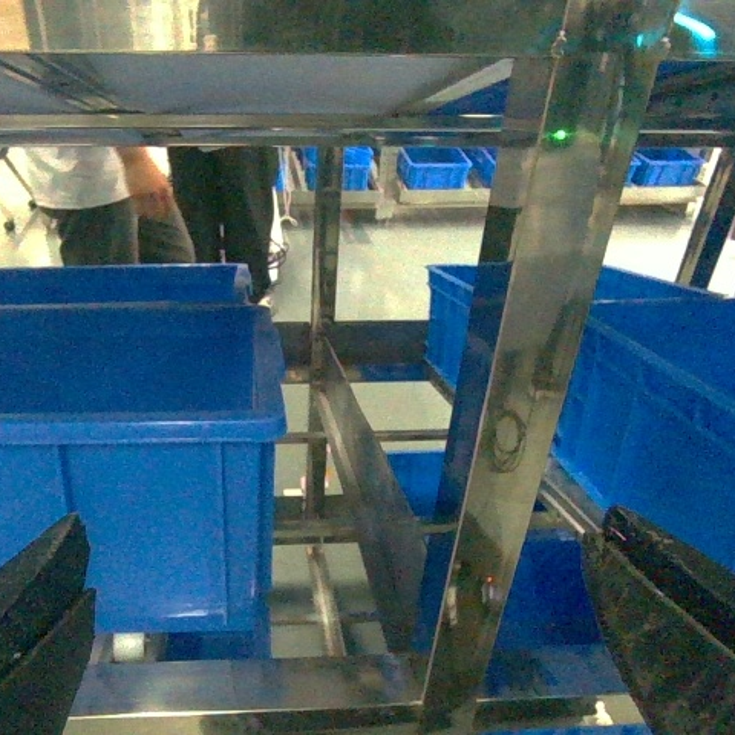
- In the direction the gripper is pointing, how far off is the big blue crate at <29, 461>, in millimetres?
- The big blue crate at <29, 461>: 231 millimetres.
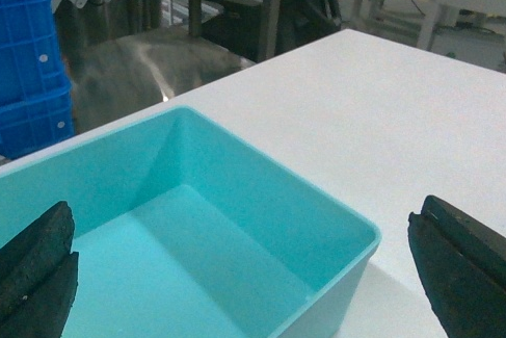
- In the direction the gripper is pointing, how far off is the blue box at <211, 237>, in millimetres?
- The blue box at <211, 237>: 218 millimetres.
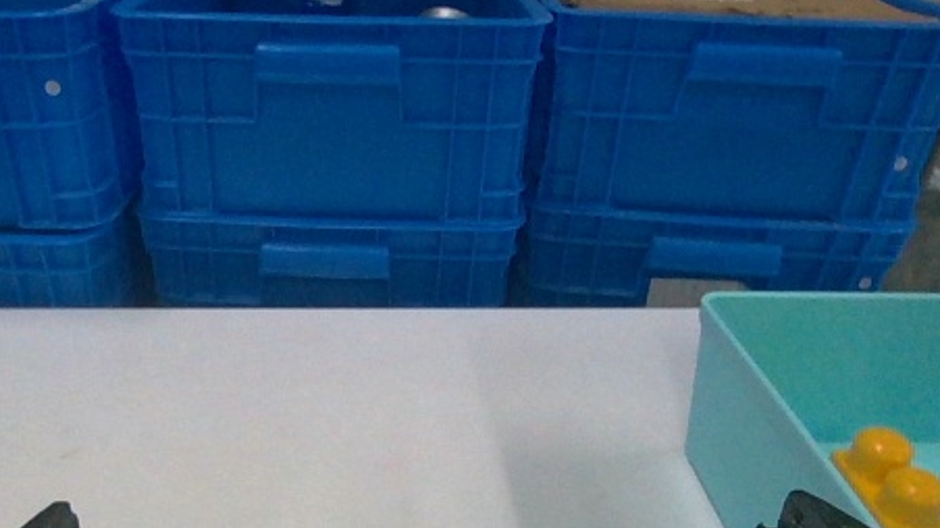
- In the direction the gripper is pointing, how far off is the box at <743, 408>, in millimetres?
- The box at <743, 408>: 256 millimetres.
